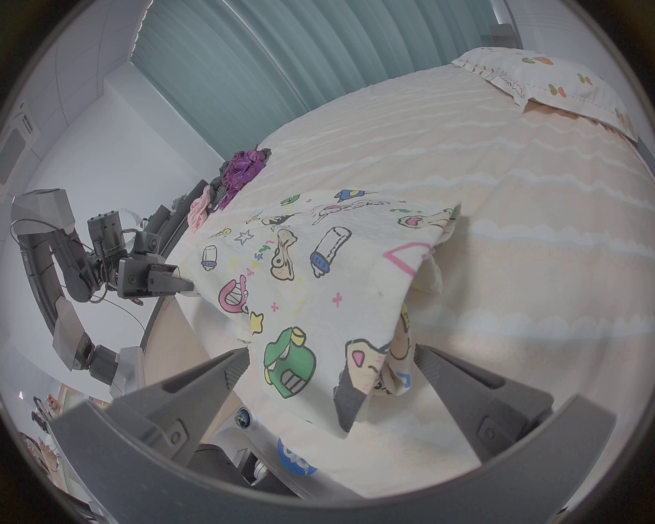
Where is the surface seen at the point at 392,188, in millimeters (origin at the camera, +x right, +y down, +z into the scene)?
(81, -92, 201)

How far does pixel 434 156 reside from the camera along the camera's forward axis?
191 millimetres

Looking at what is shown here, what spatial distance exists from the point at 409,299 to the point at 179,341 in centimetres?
188.7

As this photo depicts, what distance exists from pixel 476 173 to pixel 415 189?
2.95 inches

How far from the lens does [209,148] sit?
1.969 meters

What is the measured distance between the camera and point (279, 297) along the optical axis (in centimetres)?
12.8

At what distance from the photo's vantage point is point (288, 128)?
1.030m

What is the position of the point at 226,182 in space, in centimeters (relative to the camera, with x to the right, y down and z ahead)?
(-43.3, -34.4, 65.5)

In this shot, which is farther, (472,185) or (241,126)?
(241,126)

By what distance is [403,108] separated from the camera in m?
0.327

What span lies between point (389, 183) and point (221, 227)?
497 millimetres

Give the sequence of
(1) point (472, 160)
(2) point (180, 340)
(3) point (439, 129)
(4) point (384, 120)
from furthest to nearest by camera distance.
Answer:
(2) point (180, 340) → (4) point (384, 120) → (3) point (439, 129) → (1) point (472, 160)

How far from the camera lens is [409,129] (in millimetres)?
258

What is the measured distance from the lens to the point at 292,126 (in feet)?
3.204

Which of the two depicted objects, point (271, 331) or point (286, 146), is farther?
point (286, 146)

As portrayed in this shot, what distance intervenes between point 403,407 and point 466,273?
4.09 inches

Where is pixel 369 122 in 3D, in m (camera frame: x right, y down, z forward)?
(0.106, -0.352, 0.365)

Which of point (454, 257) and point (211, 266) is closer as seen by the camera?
point (454, 257)

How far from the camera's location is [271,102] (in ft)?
4.202

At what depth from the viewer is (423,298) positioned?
0.398ft

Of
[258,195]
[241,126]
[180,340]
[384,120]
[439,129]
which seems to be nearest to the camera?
[439,129]

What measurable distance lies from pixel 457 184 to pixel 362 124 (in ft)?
1.166
